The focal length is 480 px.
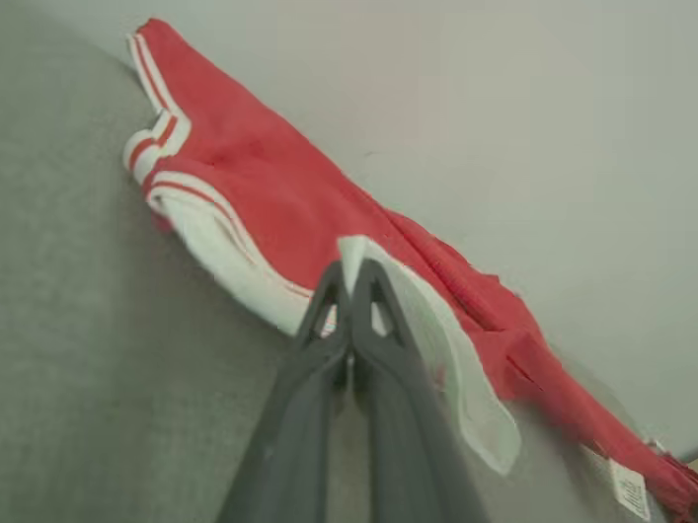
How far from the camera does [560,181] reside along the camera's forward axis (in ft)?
1.915

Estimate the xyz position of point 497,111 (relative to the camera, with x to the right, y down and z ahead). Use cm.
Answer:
(15.8, -16.1, 51.3)

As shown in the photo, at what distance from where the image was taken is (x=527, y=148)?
1.797 ft

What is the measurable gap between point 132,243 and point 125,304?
0.099ft

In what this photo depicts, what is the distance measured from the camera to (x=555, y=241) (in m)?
0.647

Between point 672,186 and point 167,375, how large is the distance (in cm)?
67.5

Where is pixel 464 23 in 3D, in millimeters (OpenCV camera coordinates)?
(109, -224, 450)

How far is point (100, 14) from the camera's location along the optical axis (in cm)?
39.2

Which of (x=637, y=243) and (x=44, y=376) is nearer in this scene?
(x=44, y=376)

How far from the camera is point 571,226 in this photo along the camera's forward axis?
63.5cm

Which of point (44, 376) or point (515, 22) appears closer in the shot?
point (44, 376)

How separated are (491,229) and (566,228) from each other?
10.6 cm

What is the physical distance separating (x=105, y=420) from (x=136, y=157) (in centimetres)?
11.7

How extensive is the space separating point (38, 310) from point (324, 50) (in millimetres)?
384

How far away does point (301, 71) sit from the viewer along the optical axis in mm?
455

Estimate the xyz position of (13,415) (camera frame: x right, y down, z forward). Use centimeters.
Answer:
(-7.9, 3.7, 11.0)

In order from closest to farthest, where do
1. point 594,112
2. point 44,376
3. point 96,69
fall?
point 44,376
point 96,69
point 594,112

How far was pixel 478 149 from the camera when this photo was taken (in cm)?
54.0

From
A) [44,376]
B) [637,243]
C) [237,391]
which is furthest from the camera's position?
[637,243]

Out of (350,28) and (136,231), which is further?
(350,28)

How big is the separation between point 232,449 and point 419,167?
44.3 centimetres

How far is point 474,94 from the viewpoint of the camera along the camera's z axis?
19.60 inches

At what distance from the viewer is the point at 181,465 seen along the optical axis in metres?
0.133
